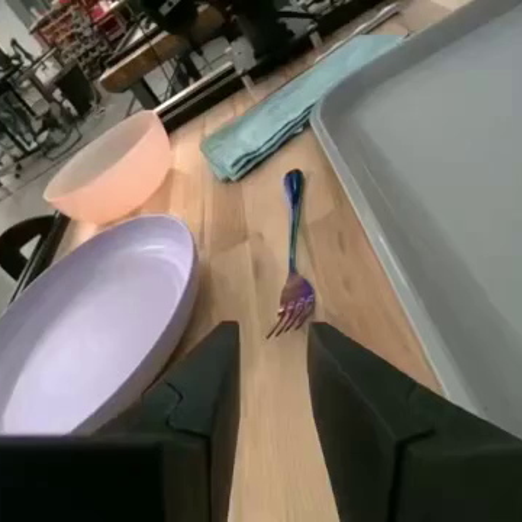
Input: Hit the lavender plate located at (77, 347) from its left side, as seen in the image: would it move toward the picture's middle?
Output: yes
Input: Should a person facing the camera turn right to look at the lavender plate located at (77, 347)?
Output: yes
